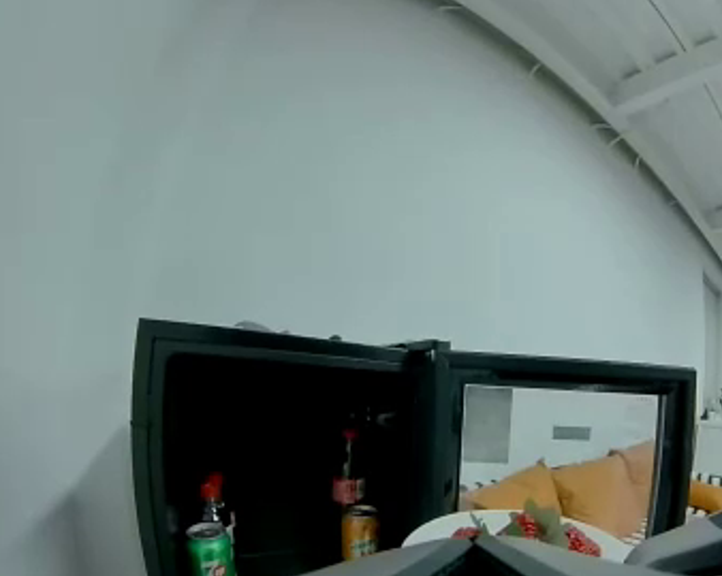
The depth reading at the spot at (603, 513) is 28.0 centimeters.
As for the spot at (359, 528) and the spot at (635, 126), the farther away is the spot at (635, 126).
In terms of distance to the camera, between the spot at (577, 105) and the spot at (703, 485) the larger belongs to the spot at (577, 105).
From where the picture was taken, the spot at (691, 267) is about 187.5 centimeters away.
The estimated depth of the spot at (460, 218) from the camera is 110.6 centimeters.
